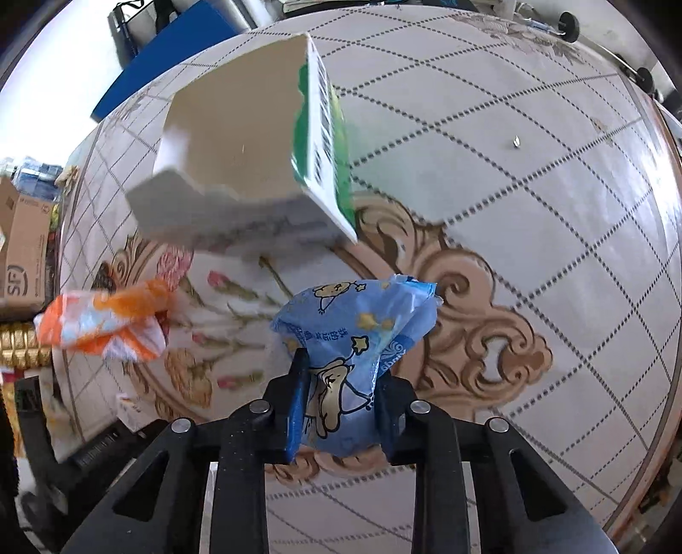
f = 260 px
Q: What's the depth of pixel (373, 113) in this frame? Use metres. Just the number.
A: 0.144
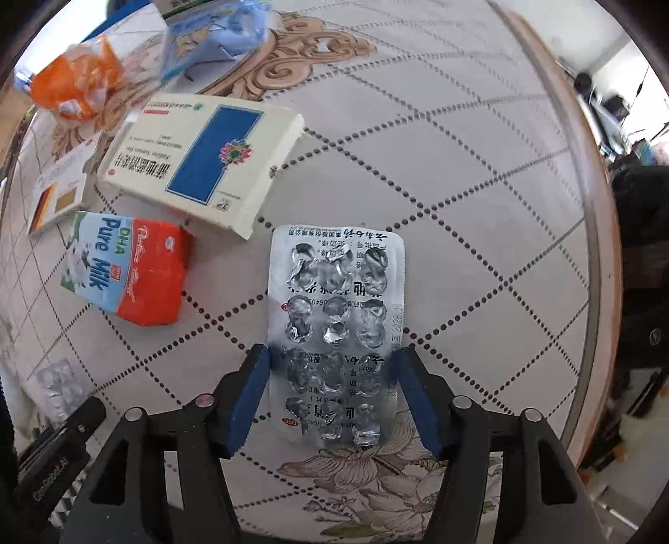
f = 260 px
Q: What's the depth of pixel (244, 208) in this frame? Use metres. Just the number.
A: 0.121
